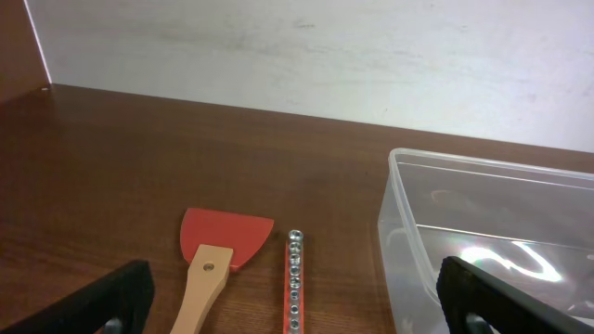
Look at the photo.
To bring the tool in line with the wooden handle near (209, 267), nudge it left.
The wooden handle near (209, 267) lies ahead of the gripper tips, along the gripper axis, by 0.137 meters.
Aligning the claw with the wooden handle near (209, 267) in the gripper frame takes 0.081 meters left and 0.132 meters down.
